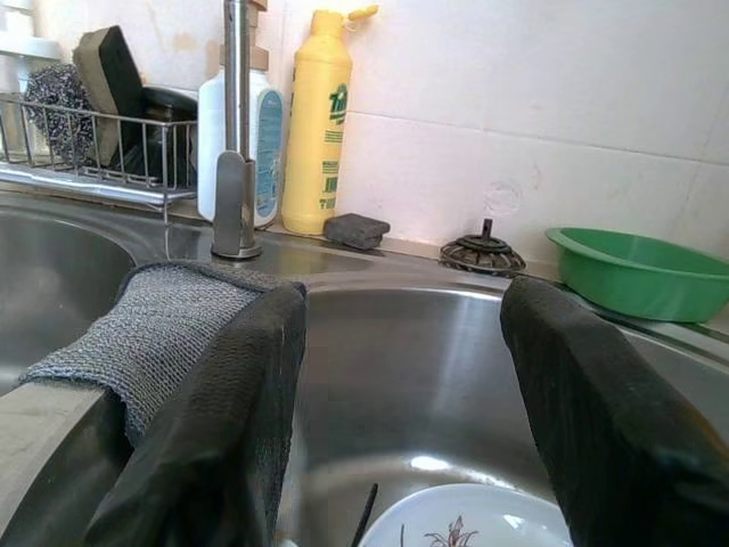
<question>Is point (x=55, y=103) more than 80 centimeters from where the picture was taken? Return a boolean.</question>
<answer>false</answer>
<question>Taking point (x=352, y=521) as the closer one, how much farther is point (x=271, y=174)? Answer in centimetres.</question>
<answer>11.0 centimeters</answer>
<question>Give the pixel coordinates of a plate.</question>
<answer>(x=456, y=528)</answer>
